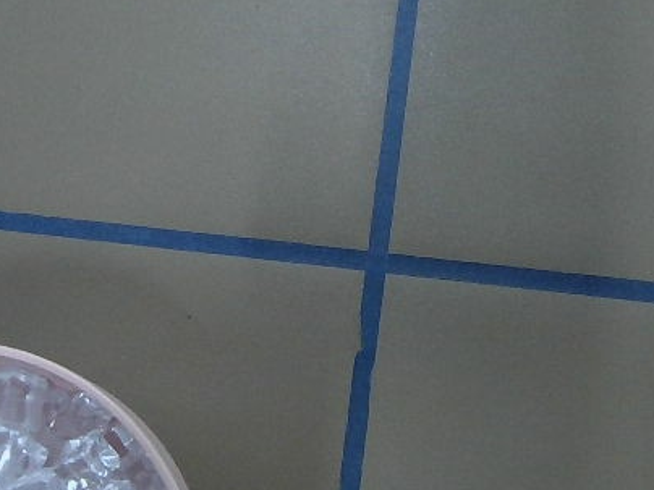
### What depth would a depth sensor at the camera report for pixel (x=18, y=251) (millimeters)? Format: JSON
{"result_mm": 385}

### What is the depth value of pixel (x=651, y=434) (millimeters)? Format: JSON
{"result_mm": 351}

### I'd like the distance from the camera to pixel (x=84, y=212). Report lengths in millimeters. Format: JSON
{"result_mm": 385}

### what is distance of pixel (x=295, y=156) to the camera
Report lengths in millimeters. Format: JSON
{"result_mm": 382}

### From the camera's point of view, is pixel (x=619, y=107) more than 700 millimeters away? Format: JSON
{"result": false}

### Pixel (x=84, y=212) is how far from pixel (x=619, y=107) (millimeters)? Format: JSON
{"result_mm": 274}

